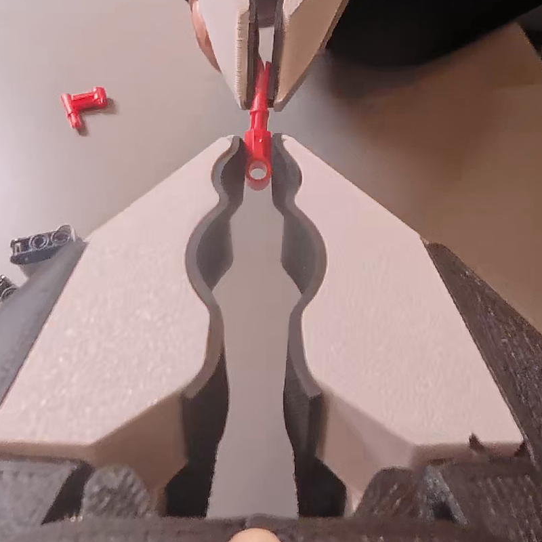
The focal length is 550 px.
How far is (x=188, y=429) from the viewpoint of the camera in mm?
74

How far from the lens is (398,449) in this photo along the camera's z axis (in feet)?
0.225

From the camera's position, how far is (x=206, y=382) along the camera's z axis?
7.5 cm

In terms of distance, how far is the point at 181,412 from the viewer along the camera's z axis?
0.072 m

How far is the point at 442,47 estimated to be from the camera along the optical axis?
0.281m

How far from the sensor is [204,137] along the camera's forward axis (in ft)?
0.832

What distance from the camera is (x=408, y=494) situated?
0.208 feet

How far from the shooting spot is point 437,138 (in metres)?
0.259
